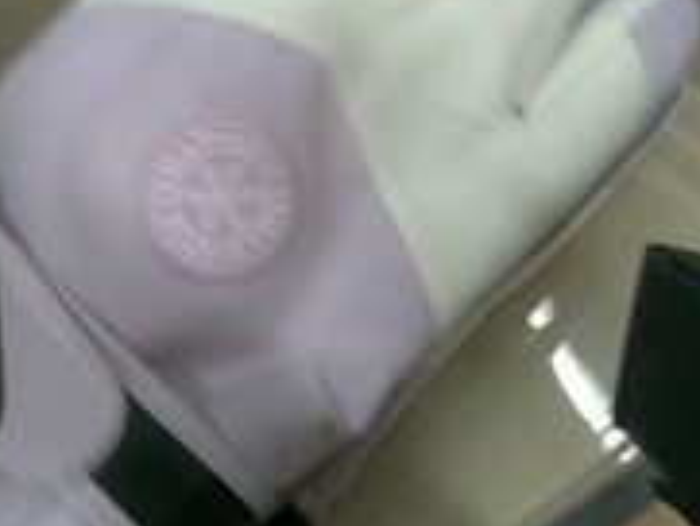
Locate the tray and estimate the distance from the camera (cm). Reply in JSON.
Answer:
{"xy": [566, 353], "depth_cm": 21.5}

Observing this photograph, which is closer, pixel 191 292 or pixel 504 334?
pixel 191 292

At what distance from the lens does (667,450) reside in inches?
3.61

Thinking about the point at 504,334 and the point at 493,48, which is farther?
the point at 504,334

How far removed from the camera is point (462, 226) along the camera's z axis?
0.166 meters

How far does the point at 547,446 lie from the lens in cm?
20.5

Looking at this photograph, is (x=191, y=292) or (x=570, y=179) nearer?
(x=191, y=292)

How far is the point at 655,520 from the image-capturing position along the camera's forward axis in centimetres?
19.8

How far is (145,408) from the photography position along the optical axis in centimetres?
14.0

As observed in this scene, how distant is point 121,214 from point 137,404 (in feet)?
0.113

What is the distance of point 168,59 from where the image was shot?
0.510 ft

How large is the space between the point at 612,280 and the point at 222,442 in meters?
0.120

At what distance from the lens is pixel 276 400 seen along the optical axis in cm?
15.2

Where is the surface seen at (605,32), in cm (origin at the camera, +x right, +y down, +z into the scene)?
(5.2, -4.8, 18.2)

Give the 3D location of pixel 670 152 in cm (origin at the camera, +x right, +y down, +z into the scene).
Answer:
(8.3, -2.9, 23.5)

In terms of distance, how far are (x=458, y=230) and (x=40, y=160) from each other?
8.0 cm

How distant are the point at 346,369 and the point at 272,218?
0.031 metres

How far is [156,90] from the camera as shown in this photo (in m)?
0.154
